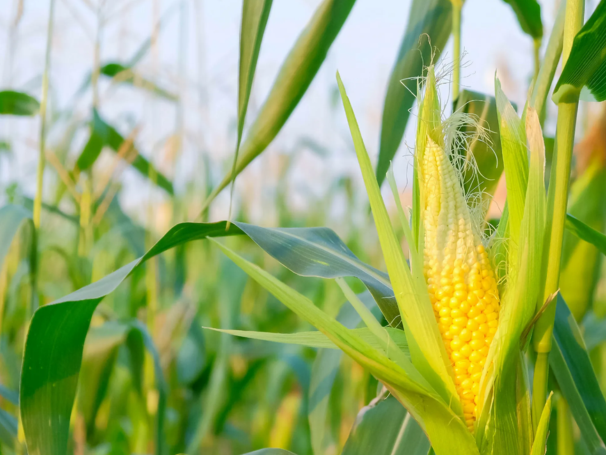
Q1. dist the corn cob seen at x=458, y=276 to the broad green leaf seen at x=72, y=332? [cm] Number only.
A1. 26.0

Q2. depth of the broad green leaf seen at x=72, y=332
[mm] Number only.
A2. 487

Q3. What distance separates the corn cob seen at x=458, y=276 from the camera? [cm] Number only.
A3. 39.0

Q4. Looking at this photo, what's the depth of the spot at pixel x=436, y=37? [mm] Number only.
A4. 621

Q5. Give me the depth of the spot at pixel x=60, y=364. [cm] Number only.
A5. 49.2

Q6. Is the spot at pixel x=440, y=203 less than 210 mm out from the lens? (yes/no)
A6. No

